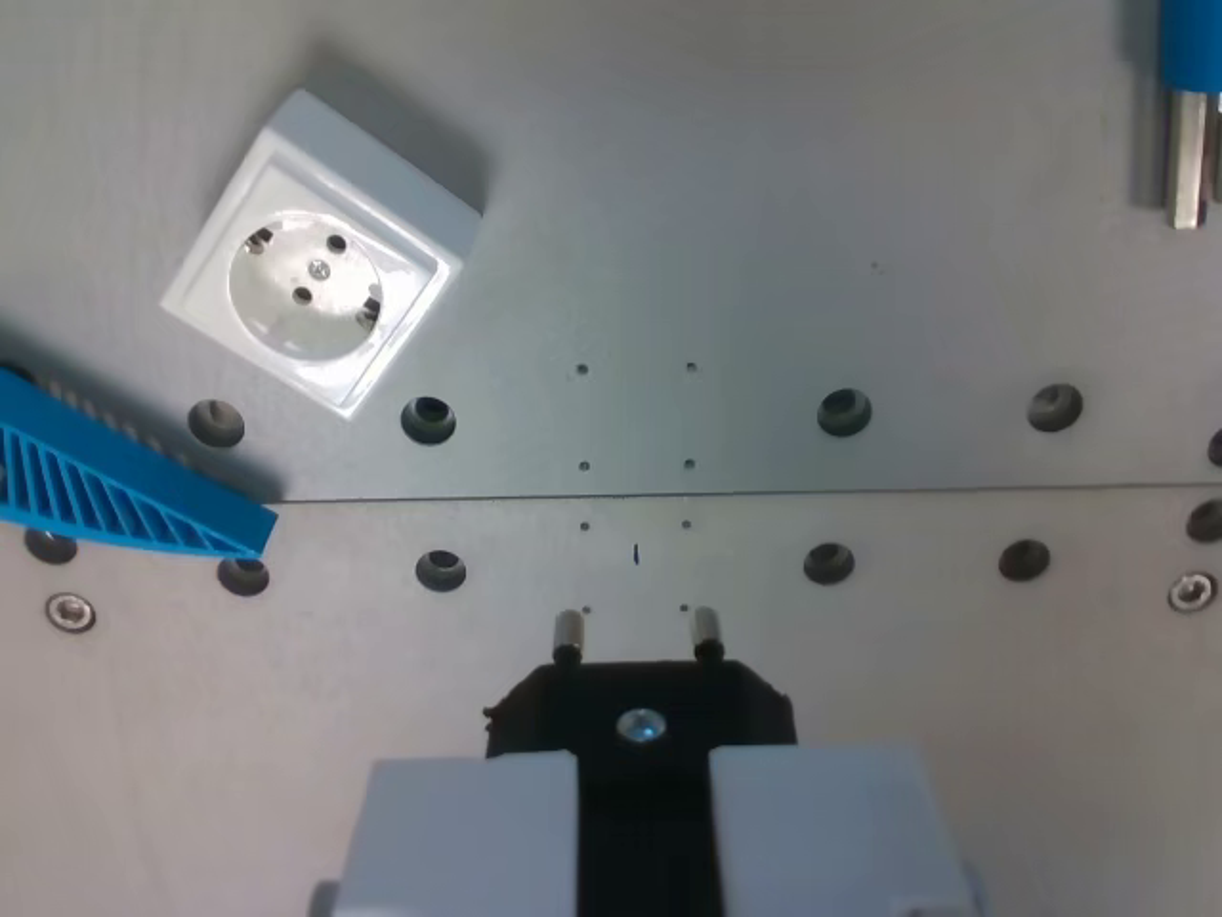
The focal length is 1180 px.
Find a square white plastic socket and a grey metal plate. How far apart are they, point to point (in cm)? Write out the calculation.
Square white plastic socket: at (329, 247), depth ≈ 32.7 cm
Grey metal plate: at (804, 199), depth ≈ 35.6 cm
Gap across the image ≈ 13.7 cm
Depth gap = 35.6 - 32.7 = 2.9 cm
Distance = √(gap across the image² + depth gap²) = √(13.7² + 2.9²) = 14.0 cm
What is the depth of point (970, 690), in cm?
45.0
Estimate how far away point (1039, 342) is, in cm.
38.1
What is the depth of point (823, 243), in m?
0.363
